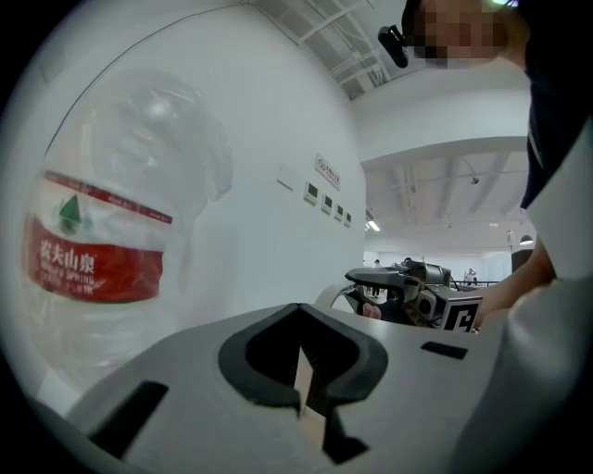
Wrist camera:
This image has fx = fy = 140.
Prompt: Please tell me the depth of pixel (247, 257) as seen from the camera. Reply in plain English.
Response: In this image, the depth of pixel (247, 257) is roughly 39.8 cm.

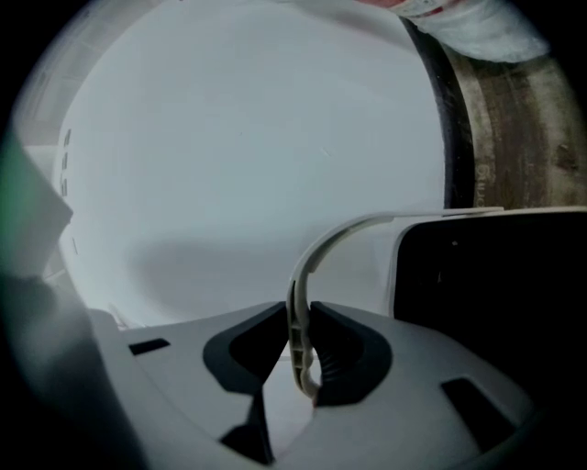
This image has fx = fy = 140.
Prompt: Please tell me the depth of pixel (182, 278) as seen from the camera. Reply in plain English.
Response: In this image, the depth of pixel (182, 278) is roughly 17.5 cm.

